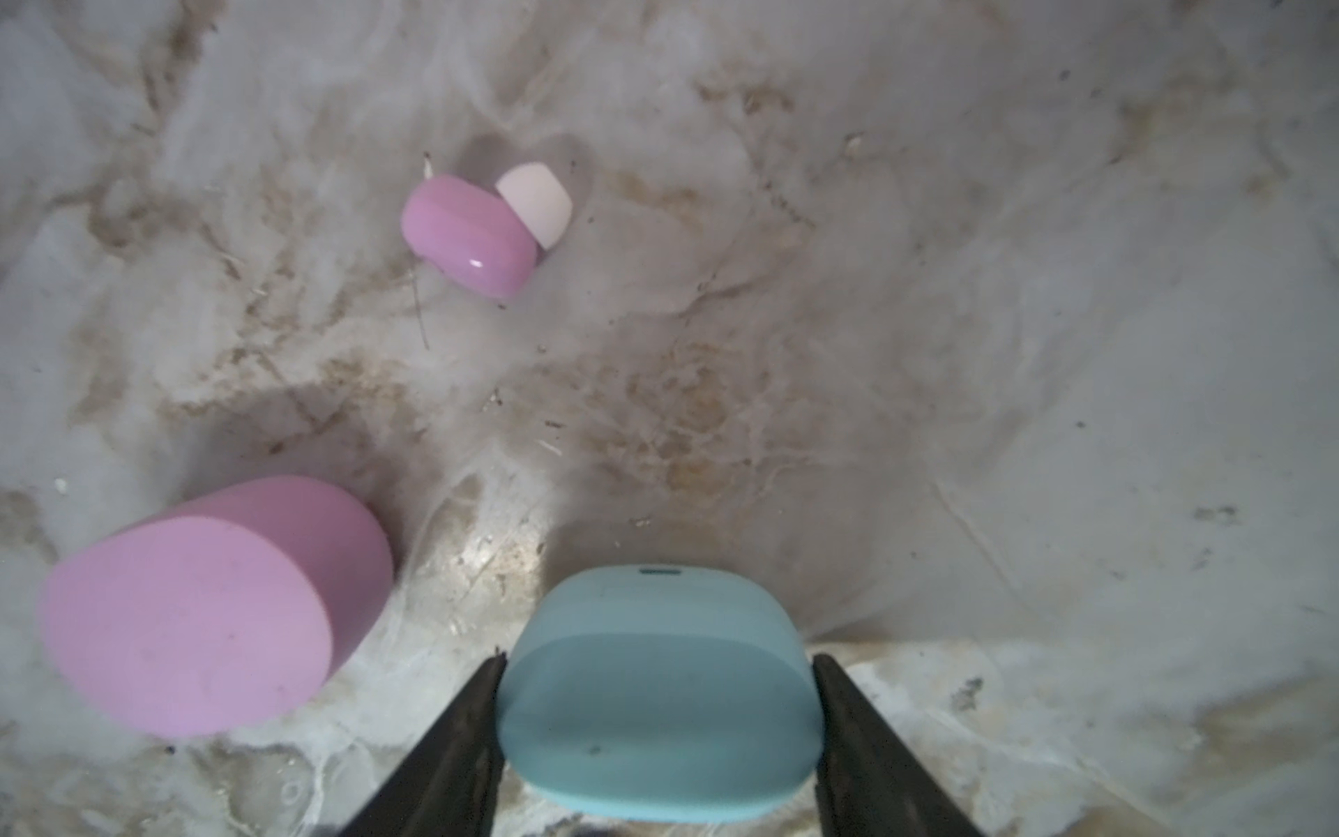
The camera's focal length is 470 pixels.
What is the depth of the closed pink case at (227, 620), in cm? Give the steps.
Physical span ≈ 4.1 cm
Endpoints: (179, 506), (269, 720)
Apparent span = √((269 - 179)² + (720 - 506)²) = 232 px
Distance from the camera = focal length · physical span / apparent span = 470 · 4.1 / 232 = 8.3 cm
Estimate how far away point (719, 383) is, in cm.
9.1
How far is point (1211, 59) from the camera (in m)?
0.072
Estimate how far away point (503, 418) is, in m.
0.096
